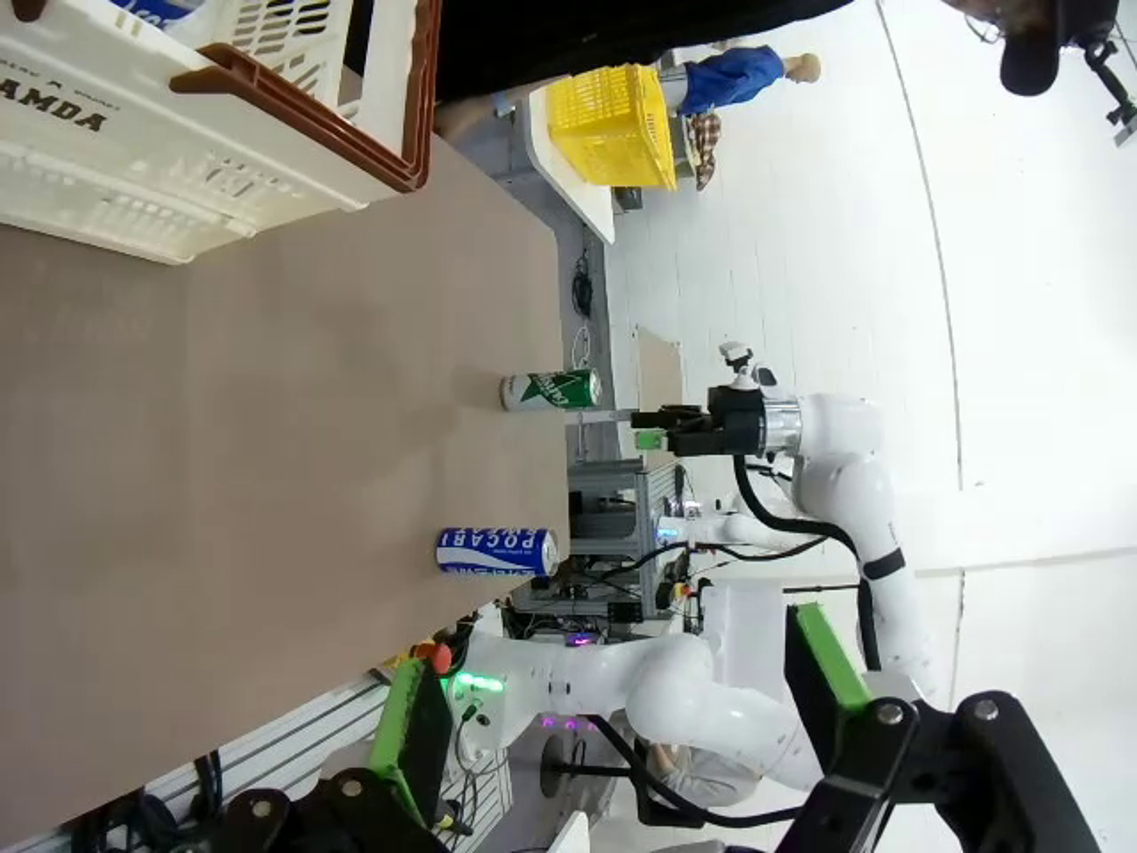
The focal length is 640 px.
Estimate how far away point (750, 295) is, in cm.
444.3
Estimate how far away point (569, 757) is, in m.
3.446
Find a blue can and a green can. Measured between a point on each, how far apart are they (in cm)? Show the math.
Blue can: pixel (496, 550), depth ≈ 68.5 cm
Green can: pixel (549, 388), depth ≈ 86.7 cm
Gap across the image ≈ 19.5 cm
Depth gap = 86.7 − 68.5 = 18.2 cm
Distance = √(gap across the image² + depth gap²) = √(19.5² + 18.2²) = 26.7 cm
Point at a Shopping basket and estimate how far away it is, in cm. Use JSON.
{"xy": [105, 159], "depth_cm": 21.7}
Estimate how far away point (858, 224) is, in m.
4.076
